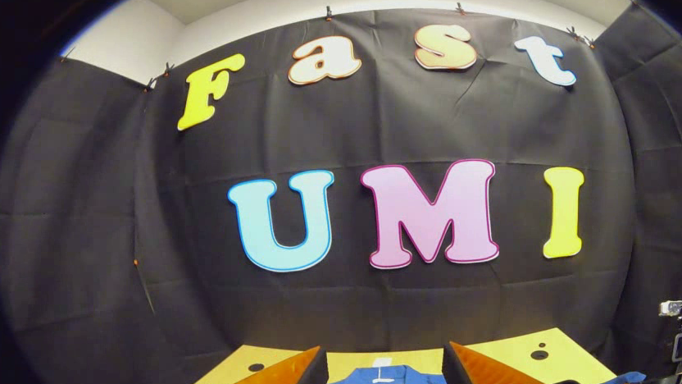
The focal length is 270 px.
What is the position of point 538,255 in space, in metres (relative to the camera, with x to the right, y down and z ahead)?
(0.534, 0.174, 0.545)

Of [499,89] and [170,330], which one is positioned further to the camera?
[170,330]

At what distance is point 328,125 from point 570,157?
2.243 feet

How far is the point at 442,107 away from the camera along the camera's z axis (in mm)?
624

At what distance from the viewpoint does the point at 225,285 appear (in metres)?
0.823

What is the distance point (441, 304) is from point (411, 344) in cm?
18.8

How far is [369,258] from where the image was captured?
2.226 feet

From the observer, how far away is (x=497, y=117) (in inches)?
22.99

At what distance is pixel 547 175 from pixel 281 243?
784 mm

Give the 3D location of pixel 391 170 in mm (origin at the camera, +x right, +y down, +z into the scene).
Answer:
(126, -65, 660)

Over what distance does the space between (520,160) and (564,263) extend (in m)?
0.367

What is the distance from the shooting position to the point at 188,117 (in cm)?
86.8

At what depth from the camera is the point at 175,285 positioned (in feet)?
2.735

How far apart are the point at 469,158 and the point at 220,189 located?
2.467ft

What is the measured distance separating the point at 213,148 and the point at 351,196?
1.717 ft

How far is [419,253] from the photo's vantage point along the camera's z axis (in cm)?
64.4

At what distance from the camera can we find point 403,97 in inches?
25.65

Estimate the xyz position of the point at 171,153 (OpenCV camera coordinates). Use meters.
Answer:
(-0.684, -0.209, 0.894)

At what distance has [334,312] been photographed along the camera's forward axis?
0.713m

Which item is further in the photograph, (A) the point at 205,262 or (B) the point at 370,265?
(A) the point at 205,262

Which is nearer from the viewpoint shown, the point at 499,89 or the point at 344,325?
the point at 499,89
